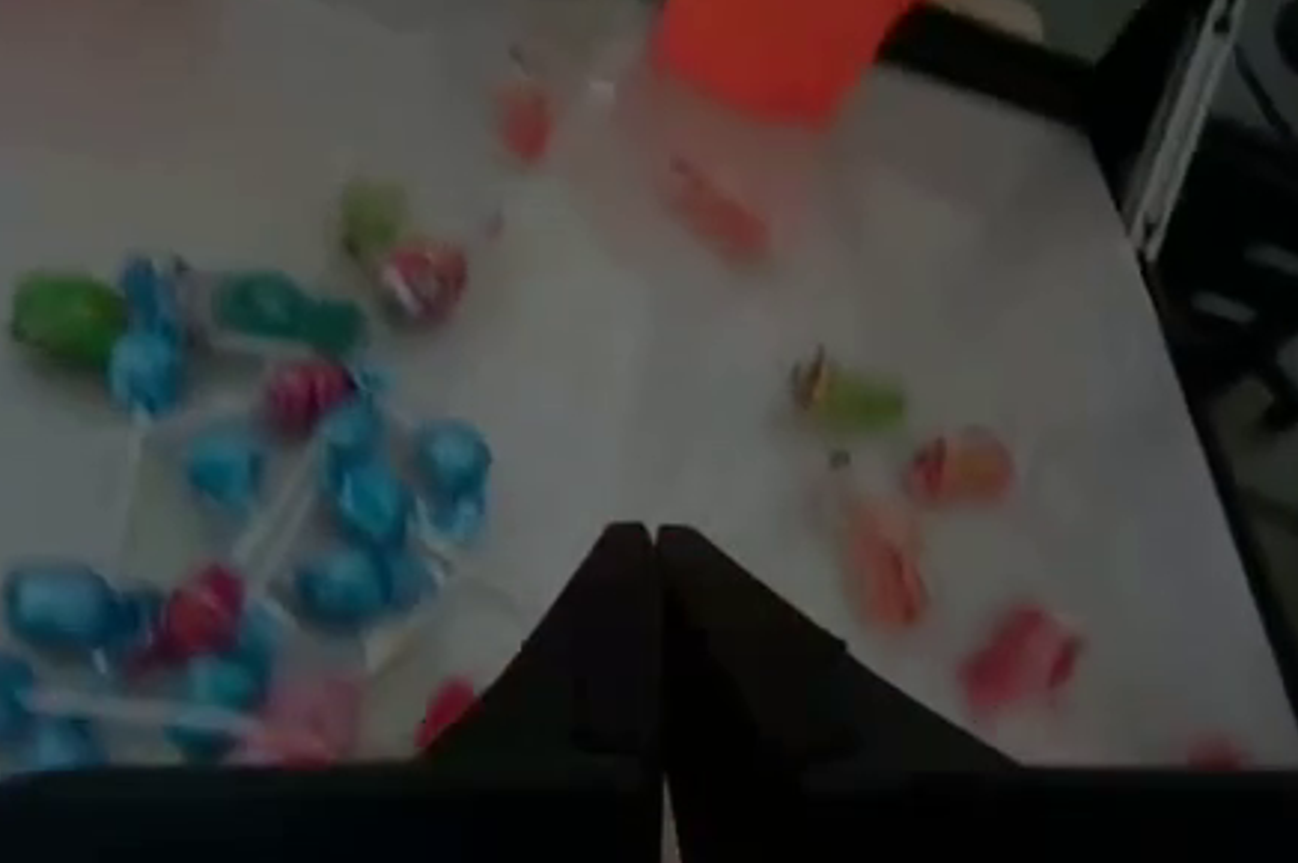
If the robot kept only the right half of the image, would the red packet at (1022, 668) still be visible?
yes

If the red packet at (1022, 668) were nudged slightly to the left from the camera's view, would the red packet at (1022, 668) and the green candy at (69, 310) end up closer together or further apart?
closer together

